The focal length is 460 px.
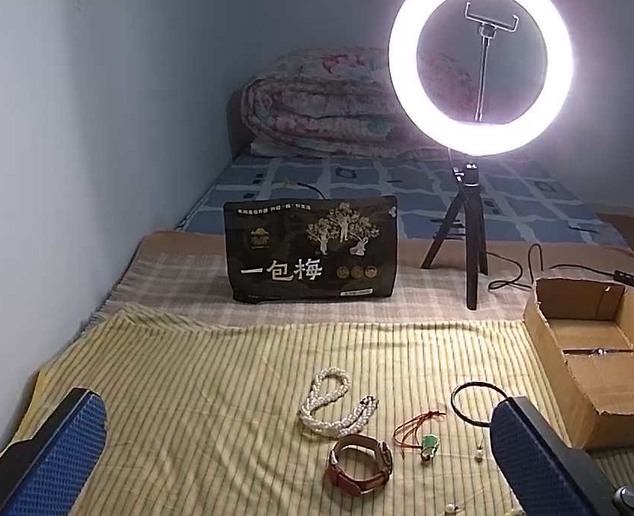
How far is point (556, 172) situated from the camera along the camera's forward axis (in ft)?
6.209

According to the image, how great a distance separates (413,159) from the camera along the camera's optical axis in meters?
1.393

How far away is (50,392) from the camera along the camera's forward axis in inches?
17.79

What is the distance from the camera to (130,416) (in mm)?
443

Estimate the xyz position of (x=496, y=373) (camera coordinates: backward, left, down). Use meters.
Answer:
(-0.518, -0.217, 0.137)

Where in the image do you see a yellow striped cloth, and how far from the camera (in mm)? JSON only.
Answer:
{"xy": [180, 467], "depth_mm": 397}

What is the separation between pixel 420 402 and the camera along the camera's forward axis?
478mm

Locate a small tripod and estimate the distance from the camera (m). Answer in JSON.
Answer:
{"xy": [473, 221], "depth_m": 0.646}

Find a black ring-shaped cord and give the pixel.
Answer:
(477, 399)

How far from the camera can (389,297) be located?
675mm

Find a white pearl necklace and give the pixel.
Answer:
(330, 407)

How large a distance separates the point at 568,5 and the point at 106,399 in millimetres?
2094

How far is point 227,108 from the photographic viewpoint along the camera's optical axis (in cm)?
131.3

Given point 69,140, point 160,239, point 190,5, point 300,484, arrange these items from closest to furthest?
point 300,484 < point 69,140 < point 160,239 < point 190,5

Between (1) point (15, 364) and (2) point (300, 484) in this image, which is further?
(1) point (15, 364)

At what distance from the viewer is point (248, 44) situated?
1.529m

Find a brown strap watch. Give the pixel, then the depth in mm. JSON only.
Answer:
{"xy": [358, 463], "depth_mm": 410}

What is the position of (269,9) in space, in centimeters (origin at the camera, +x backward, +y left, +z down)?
(-166.2, 18.0, -99.3)

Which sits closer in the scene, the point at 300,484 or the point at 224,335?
the point at 300,484

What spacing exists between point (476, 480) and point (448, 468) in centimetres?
3.0

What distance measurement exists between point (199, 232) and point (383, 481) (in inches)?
26.18

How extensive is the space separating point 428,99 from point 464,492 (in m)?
0.462

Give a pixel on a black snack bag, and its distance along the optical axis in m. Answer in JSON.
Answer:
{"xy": [312, 252], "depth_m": 0.639}
